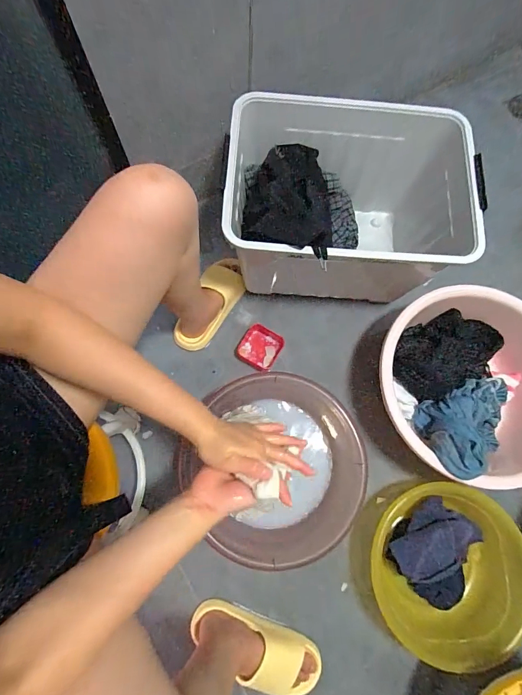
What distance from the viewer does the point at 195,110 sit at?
678mm

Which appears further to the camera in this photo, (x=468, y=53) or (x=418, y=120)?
(x=468, y=53)

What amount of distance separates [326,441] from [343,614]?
1.116ft

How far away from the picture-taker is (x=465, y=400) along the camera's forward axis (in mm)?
695

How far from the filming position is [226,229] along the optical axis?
579 millimetres

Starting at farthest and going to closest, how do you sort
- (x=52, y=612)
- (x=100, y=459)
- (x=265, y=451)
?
(x=100, y=459), (x=265, y=451), (x=52, y=612)

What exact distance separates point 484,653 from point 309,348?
644 millimetres

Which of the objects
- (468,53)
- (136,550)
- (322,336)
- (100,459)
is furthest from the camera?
(468,53)

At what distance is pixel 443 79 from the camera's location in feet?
3.50

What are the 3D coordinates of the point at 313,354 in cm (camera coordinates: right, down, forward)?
(13.0, 1.7, 87.7)

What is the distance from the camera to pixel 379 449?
0.81 metres

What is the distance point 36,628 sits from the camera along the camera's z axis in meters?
0.31

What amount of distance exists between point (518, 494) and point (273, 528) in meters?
0.61

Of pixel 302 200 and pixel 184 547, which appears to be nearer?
pixel 184 547

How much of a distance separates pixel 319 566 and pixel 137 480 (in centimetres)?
41.2

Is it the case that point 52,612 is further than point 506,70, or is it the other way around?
point 506,70

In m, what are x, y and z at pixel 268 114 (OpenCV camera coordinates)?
(0.016, -0.458, 0.689)

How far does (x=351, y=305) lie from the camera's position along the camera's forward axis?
85.4 centimetres

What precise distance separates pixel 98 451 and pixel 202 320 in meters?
0.34

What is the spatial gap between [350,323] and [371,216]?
29.3cm

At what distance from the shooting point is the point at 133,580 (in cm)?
36.8

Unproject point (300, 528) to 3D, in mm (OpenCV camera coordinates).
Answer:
(78, 359, 697)

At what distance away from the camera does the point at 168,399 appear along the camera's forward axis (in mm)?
423
